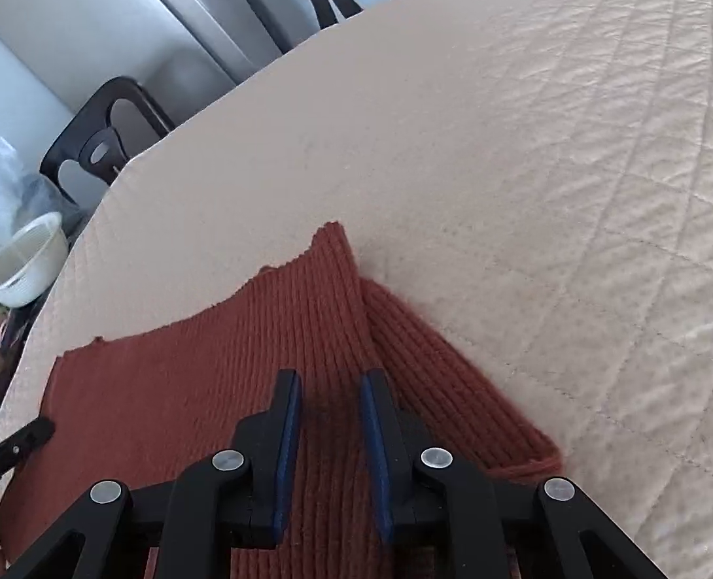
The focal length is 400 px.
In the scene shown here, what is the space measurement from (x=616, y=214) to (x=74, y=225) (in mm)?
932

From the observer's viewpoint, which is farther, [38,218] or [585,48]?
[38,218]

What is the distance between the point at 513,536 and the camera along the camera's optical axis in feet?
0.214

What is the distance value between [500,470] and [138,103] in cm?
91.4

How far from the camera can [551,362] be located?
0.111m

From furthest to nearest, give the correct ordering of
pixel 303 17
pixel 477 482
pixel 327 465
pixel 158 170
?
pixel 303 17 > pixel 158 170 > pixel 327 465 > pixel 477 482

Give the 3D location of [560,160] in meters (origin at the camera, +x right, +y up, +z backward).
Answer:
(0.088, 0.054, -0.150)

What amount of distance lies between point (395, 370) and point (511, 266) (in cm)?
5.5

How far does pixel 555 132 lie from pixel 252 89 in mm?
444

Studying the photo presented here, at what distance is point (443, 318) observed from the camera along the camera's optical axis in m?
0.141

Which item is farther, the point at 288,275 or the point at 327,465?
the point at 288,275

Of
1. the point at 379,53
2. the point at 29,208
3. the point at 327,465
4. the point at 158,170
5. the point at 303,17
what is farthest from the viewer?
the point at 303,17

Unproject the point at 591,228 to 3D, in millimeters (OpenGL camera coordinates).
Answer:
(85, 21, -126)

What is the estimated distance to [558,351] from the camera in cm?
11.2

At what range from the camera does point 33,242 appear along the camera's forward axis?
616mm

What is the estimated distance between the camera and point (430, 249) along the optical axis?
0.532 feet

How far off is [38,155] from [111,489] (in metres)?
1.289

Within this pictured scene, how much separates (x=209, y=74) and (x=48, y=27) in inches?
23.24

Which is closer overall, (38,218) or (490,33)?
(490,33)

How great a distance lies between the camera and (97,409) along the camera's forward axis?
21.0cm

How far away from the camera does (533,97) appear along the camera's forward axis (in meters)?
0.180

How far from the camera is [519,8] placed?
0.817 feet

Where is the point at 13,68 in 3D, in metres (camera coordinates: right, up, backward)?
(-1.092, 0.719, -0.790)
